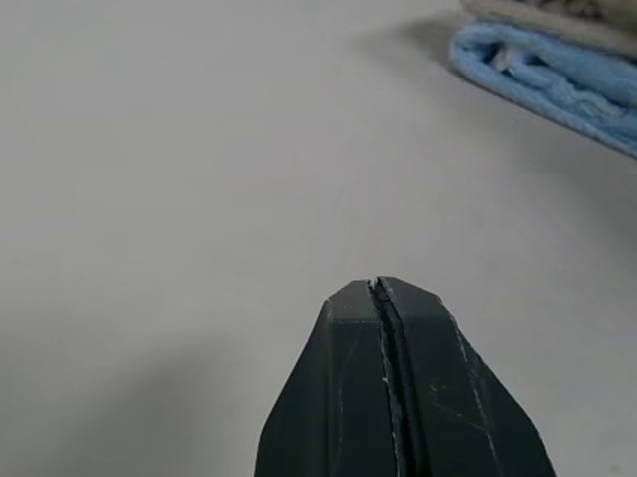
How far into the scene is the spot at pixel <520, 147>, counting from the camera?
33.2 centimetres.
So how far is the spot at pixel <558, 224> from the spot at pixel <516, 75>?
15.3 centimetres.
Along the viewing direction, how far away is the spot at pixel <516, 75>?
38.4 centimetres.
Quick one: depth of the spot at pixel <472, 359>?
7.2 centimetres.
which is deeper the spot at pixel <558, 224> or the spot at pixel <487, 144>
The spot at pixel <487, 144>.
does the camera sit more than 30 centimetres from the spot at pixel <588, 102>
Yes.
